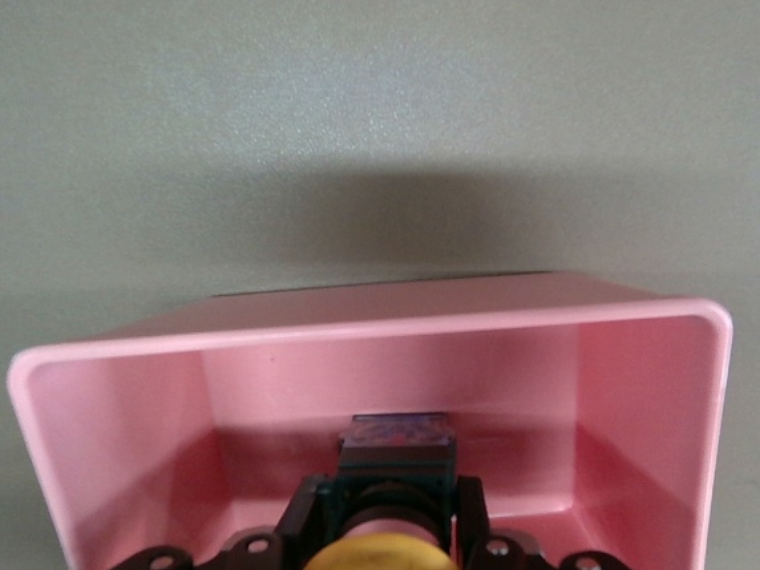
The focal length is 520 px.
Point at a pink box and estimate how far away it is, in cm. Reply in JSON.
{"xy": [176, 428], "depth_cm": 15.1}
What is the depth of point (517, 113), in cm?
15.9
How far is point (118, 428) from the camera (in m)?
0.124
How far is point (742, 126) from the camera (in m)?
0.164
